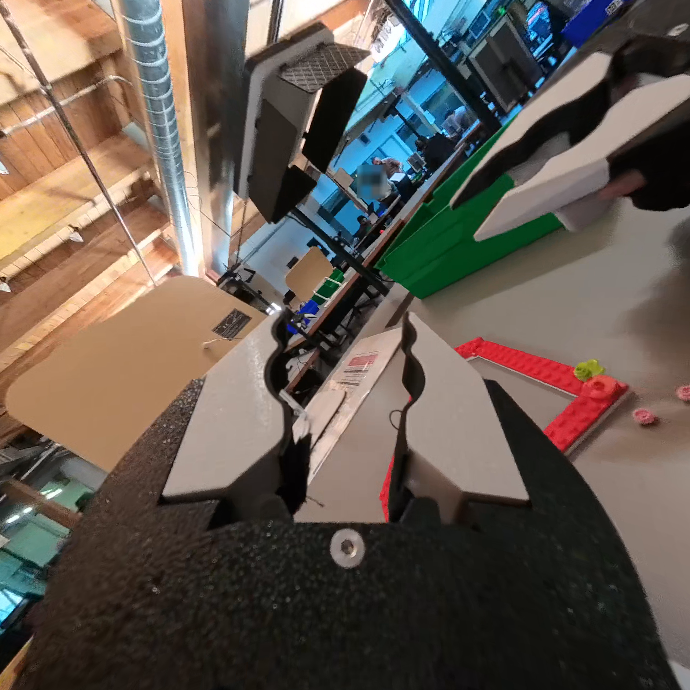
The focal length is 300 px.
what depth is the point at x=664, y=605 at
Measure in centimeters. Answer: 10.5 centimeters.
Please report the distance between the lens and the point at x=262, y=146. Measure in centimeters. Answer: 50.3 centimeters.
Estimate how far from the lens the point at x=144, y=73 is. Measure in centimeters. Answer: 196.8 centimeters.
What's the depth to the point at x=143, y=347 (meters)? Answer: 0.474 meters.
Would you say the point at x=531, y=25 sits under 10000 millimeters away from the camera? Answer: Yes.
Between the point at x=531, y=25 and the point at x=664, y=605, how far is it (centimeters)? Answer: 643.4 centimeters.
